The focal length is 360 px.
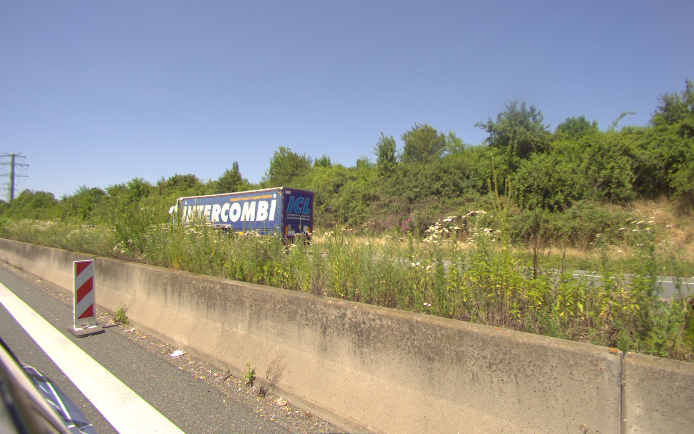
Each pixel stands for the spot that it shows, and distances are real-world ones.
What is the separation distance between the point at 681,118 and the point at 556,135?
7016 mm

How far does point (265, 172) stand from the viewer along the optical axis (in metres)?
62.9

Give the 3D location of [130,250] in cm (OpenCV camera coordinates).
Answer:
(-435, 69, 742)

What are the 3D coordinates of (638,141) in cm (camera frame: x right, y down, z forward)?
(1786, -436, 2172)

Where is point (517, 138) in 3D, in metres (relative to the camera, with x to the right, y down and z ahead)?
(12.33, -5.25, 25.25)

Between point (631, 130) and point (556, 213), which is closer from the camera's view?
point (556, 213)

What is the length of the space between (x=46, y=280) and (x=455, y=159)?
90.7 feet

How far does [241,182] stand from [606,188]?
4372 centimetres

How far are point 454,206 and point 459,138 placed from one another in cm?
1026

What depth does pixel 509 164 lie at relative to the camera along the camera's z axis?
1011 inches

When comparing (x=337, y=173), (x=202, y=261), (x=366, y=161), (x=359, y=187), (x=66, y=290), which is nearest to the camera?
(x=202, y=261)

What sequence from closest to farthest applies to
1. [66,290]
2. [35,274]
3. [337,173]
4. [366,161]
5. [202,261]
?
[202,261], [66,290], [35,274], [337,173], [366,161]

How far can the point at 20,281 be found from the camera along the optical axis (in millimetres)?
9480

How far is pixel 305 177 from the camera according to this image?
138 feet

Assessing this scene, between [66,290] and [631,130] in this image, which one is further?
[631,130]

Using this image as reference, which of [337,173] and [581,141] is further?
[337,173]

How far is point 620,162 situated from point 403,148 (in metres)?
17.6

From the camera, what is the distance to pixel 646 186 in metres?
21.6

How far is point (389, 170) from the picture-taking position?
35.0 meters

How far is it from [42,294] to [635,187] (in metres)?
28.5

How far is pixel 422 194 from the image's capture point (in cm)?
2894

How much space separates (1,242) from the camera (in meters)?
15.7

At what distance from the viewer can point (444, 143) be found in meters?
35.5
